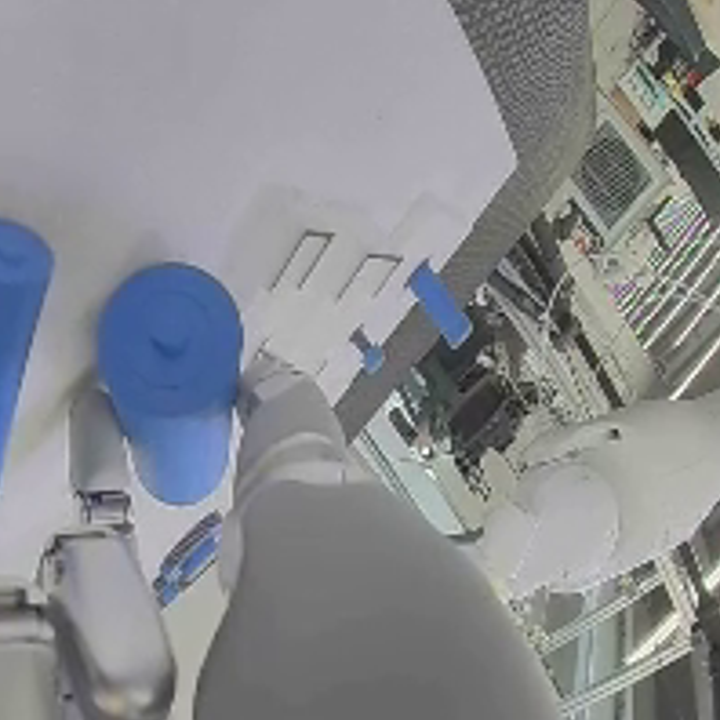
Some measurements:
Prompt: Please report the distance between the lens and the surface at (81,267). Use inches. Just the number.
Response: 3.5

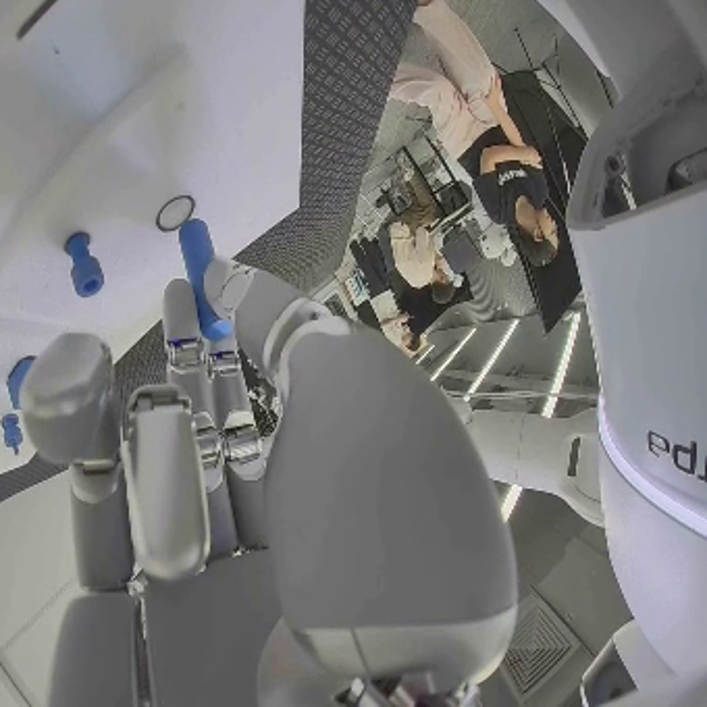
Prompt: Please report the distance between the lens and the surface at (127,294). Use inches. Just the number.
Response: 5.3

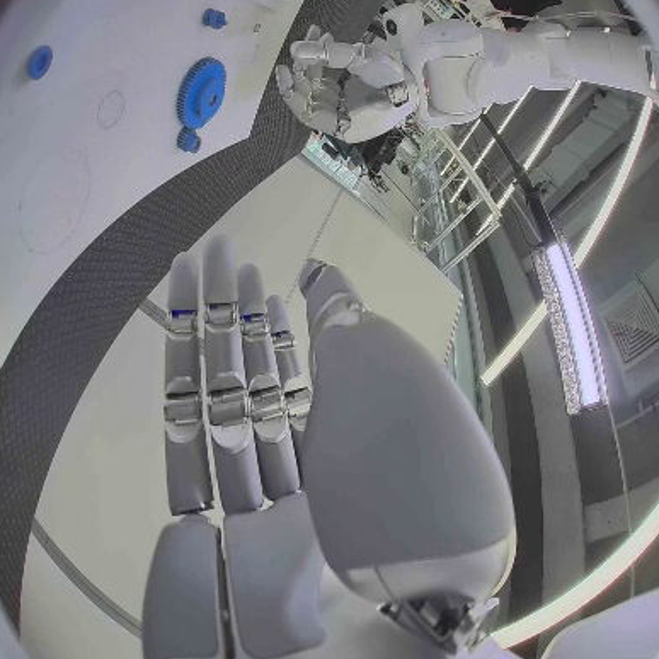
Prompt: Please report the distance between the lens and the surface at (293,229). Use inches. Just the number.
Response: 42.5

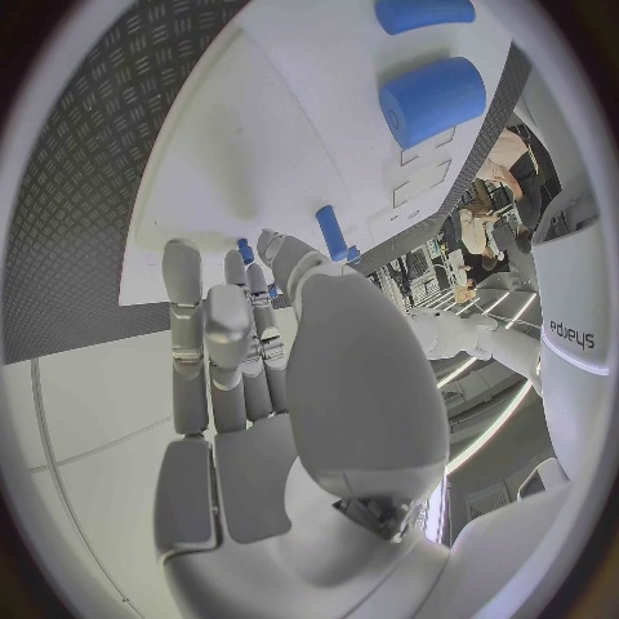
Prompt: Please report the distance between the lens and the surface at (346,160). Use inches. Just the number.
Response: 4.3

